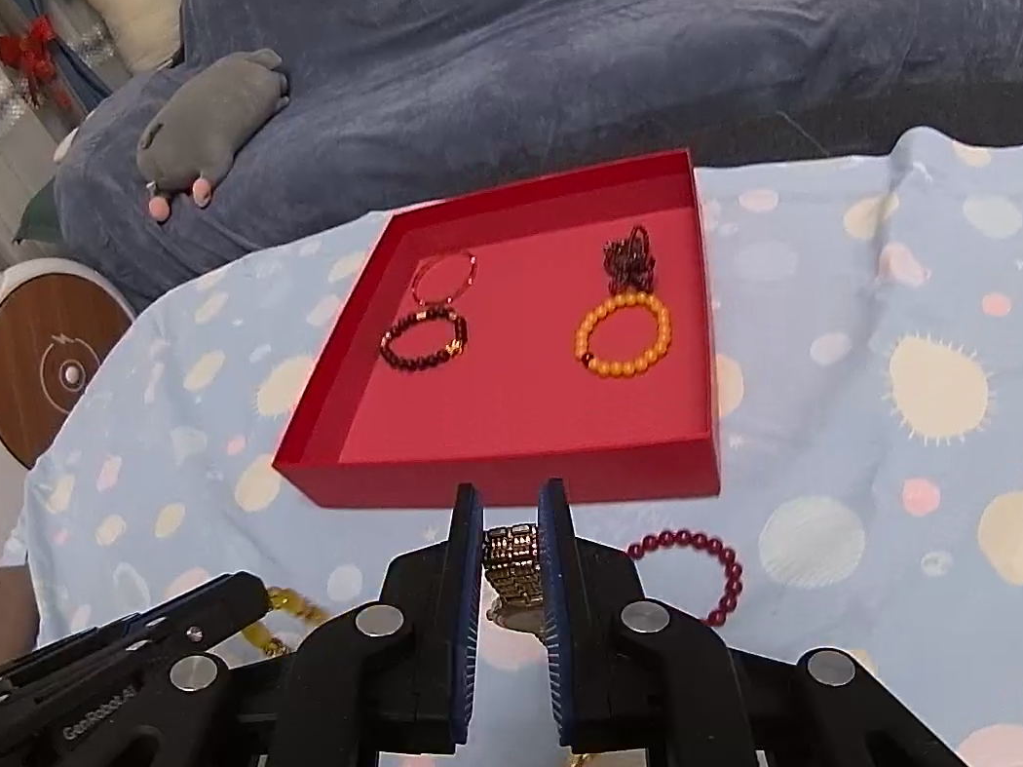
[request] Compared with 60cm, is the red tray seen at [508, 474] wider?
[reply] nope
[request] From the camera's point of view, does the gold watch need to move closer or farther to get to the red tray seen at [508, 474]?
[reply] farther
